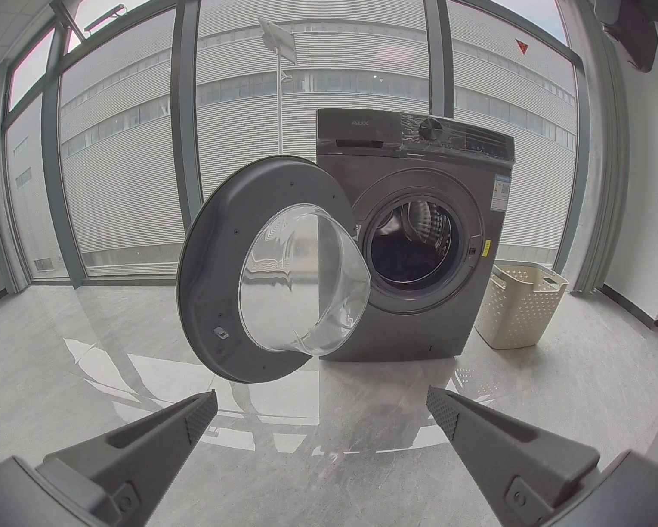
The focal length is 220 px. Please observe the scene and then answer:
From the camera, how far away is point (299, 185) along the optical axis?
14.55 inches

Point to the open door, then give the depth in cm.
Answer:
(267, 282), 35.4 cm

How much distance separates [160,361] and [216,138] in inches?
48.89

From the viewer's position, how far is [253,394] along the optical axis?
65.3 centimetres

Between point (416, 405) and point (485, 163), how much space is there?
0.767m

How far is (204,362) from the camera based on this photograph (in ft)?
0.968

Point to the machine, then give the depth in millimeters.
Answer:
(421, 236), 695 millimeters

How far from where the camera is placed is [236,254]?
0.298 metres

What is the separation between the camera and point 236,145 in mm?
1183

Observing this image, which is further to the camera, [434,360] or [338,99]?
[338,99]

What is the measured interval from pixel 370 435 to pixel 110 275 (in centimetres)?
224.0

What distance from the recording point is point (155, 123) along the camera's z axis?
3.500ft

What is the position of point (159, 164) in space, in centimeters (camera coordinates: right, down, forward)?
(-109.1, -67.0, 117.3)

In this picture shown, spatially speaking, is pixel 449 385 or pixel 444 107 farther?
pixel 444 107

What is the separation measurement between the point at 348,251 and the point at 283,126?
3.539 ft

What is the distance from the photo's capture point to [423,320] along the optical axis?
733 mm

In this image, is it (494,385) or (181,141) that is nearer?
(494,385)

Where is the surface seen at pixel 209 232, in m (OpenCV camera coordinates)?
(-0.155, -0.042, 0.268)

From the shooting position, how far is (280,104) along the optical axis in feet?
3.639
